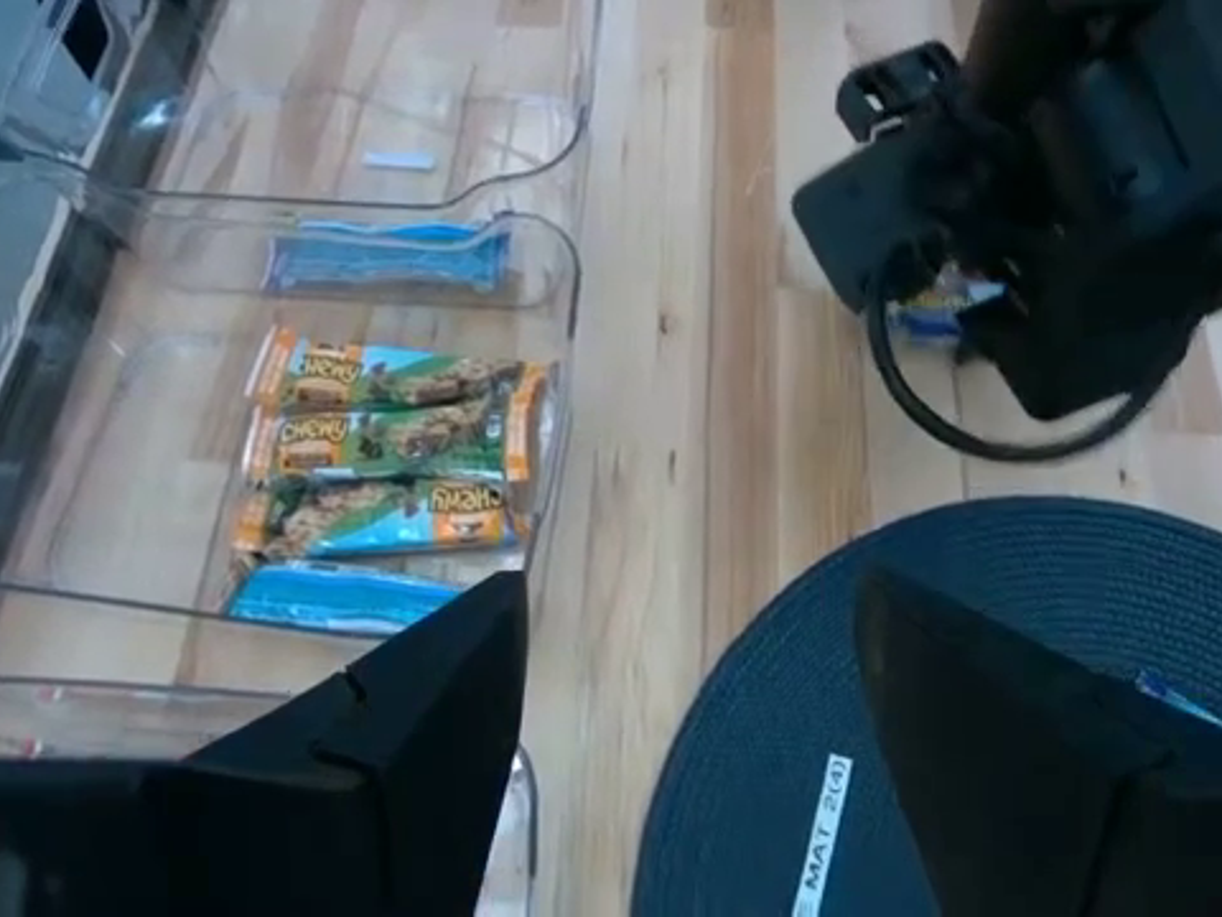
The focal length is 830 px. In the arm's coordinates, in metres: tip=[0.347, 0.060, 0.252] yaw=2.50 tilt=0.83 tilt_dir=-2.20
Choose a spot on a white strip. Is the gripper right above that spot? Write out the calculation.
White strip: at (833, 788)
Where the gripper would land: (657, 805)
Offset right in the picture ~ 0.072 m
Offset up in the picture ~ 0.007 m
Picture right, in the arm's axes = (cos(yaw), sin(yaw)) = (cos(2.50), sin(2.50)) = (-0.801, 0.598)
Picture up, in the arm's axes = (-sin(yaw), cos(yaw)) = (-0.598, -0.801)
Move = offset right * picture right + offset up * picture up = 0.072 * (-0.801, 0.598) + 0.007 * (-0.598, -0.801) = (-0.062, 0.037) m
Goal = tip + move = (0.347, 0.060) + (-0.062, 0.037) = (0.285, 0.097) m
Distance to move = sqrt((-0.062)**2 + 0.037**2) = 0.072 m
Lined up (within 0.02 m)? 0.072 >= 0.02, so no
